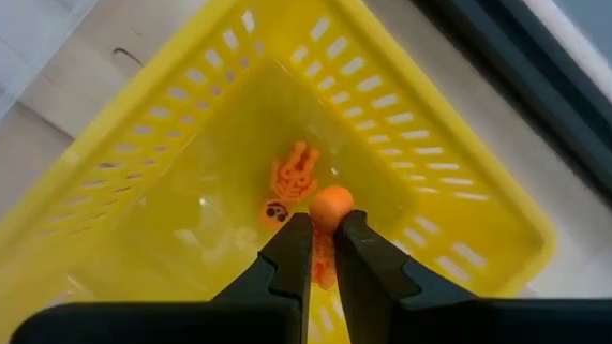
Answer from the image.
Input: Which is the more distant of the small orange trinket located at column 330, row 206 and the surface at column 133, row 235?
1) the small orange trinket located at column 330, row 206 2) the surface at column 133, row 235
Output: 2
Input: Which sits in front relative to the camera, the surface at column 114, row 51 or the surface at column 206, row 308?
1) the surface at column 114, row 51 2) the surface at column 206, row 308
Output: 2
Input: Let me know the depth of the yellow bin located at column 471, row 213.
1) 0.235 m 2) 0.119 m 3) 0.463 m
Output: 2
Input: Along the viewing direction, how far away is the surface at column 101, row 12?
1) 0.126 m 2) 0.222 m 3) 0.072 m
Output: 1
